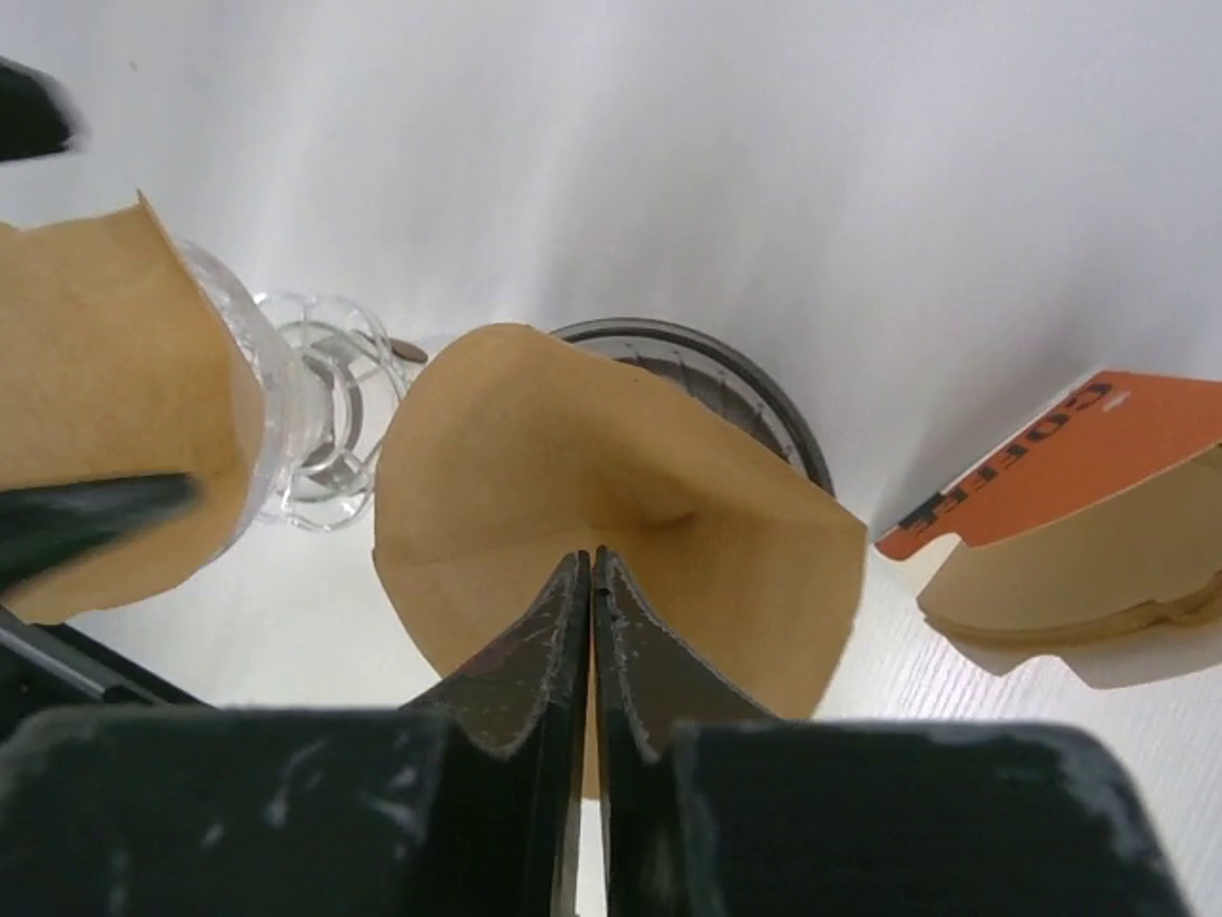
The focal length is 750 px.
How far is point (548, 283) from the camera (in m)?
0.406
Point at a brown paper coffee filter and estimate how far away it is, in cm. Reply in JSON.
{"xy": [531, 449], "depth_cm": 19.8}
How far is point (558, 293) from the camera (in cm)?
40.4
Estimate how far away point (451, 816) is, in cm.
3.2
